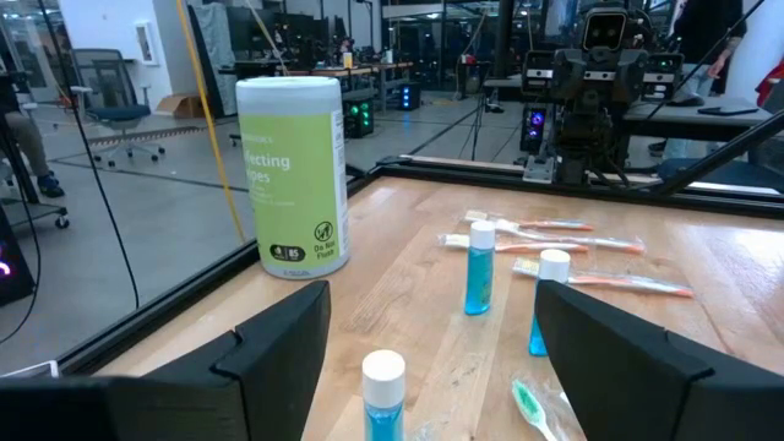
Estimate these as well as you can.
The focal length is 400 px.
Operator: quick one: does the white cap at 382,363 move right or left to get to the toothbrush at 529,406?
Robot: Right
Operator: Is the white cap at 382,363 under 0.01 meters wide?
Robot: No
